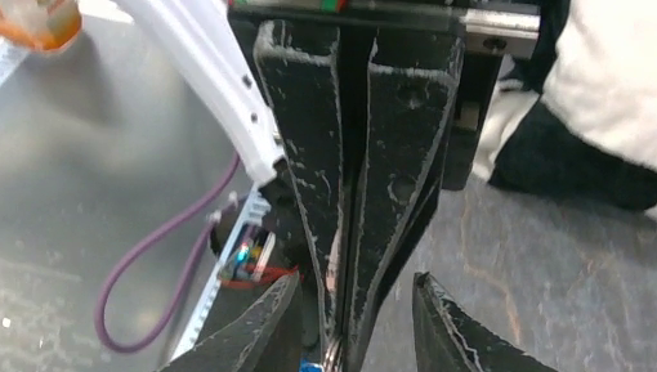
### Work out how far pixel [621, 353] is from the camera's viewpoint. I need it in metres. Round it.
Depth: 0.47 m.

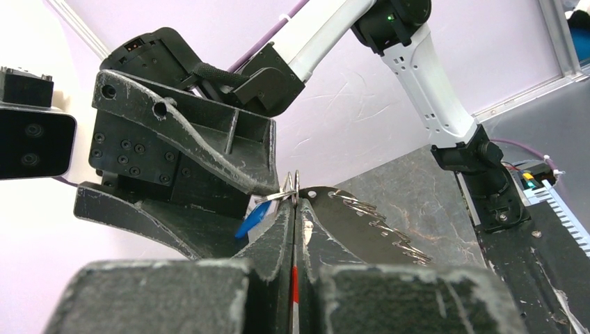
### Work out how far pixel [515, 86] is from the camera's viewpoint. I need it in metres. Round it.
Depth: 0.73 m.

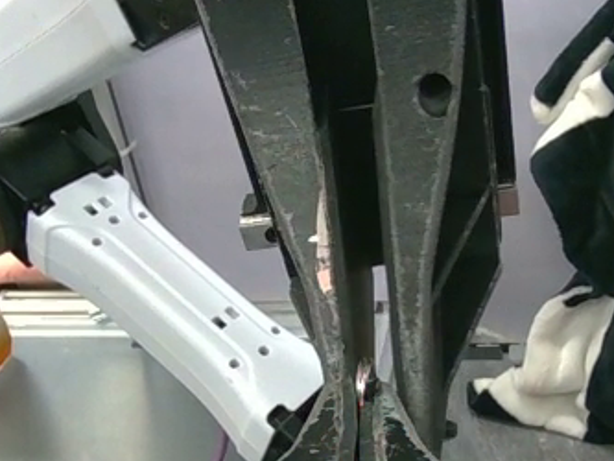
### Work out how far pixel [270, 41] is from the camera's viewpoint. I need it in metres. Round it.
Depth: 0.17 m.

